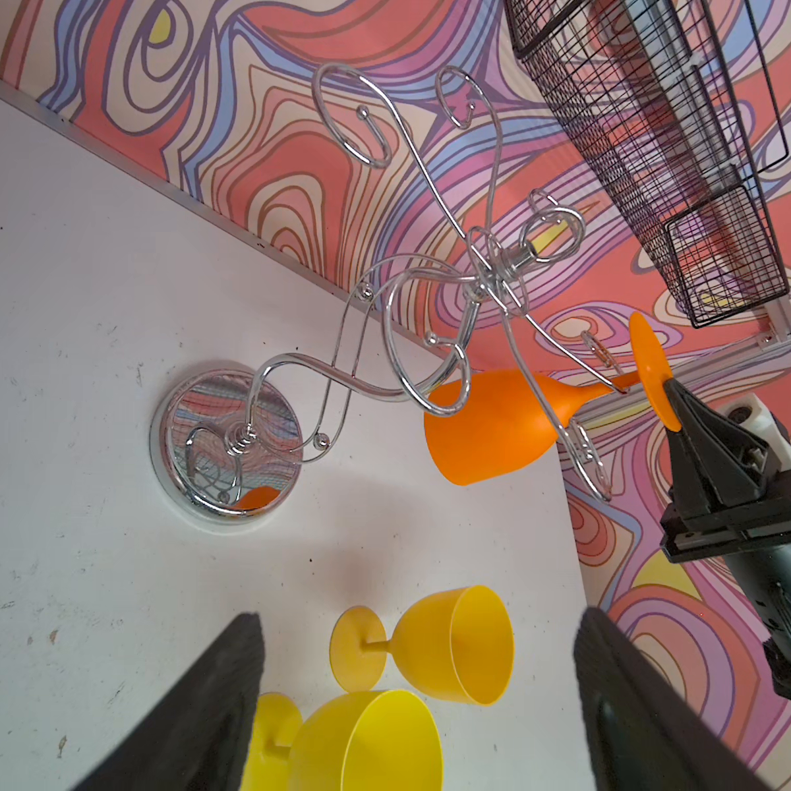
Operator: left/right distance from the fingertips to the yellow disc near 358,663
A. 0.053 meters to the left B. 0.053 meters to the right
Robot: A. 0.053 meters to the left
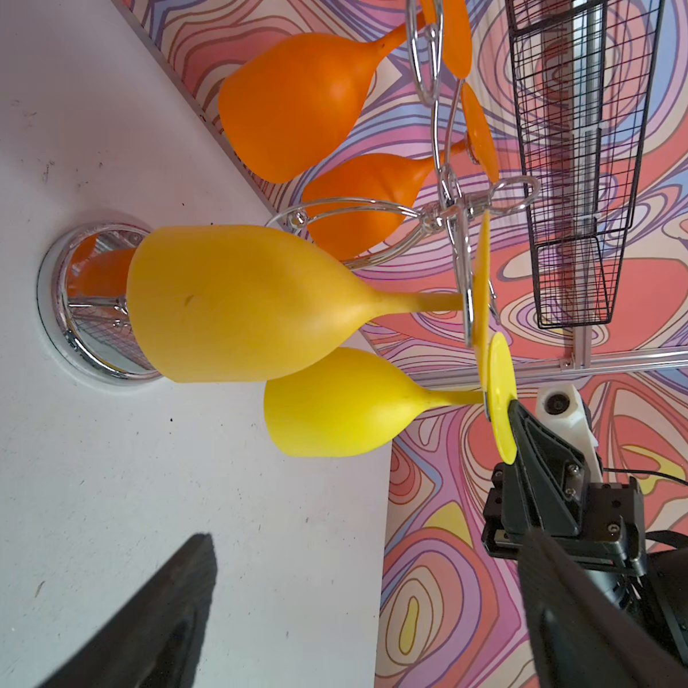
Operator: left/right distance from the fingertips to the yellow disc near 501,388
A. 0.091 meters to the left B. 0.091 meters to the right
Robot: B. 0.091 meters to the right
